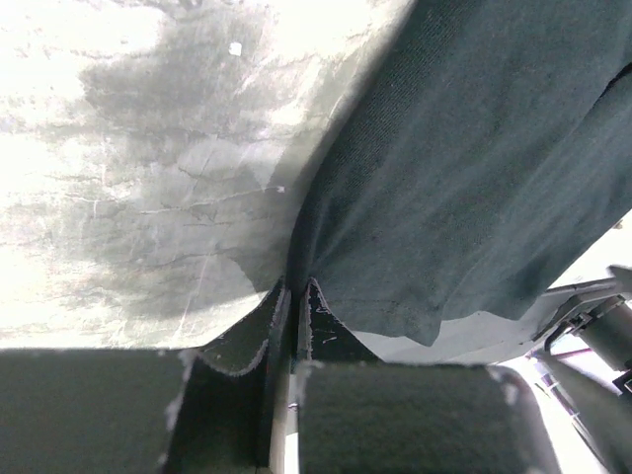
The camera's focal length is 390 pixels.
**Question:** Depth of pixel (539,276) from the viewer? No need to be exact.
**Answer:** Roughly 269 millimeters from the viewpoint.

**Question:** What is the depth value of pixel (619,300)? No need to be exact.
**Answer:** Estimated at 425 millimeters.

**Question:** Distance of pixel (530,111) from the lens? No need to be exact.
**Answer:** I'd say 140 millimeters.

